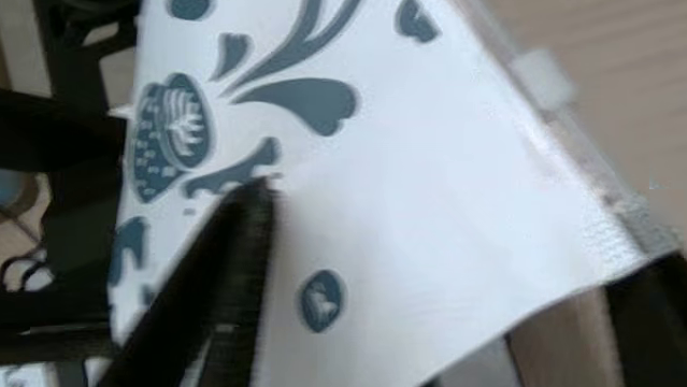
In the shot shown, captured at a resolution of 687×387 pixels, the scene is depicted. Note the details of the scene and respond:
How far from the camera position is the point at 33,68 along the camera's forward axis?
4.326ft

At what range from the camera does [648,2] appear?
0.364 m

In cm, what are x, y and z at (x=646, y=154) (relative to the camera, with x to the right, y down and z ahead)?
(15.0, -2.0, 33.8)

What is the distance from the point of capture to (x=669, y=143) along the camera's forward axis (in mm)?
337

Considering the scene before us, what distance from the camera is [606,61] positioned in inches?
14.17

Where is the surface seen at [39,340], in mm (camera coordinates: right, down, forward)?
(-109, 53, 251)

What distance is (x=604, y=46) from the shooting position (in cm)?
36.3

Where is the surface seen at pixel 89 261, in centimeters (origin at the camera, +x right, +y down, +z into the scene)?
(-10.2, 2.8, 28.2)

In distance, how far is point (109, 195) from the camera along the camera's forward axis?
0.957 feet

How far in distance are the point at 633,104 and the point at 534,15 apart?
7.4 cm

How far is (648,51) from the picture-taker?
1.169 ft

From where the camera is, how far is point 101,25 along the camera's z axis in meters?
0.611

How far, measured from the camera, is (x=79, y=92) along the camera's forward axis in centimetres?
59.9
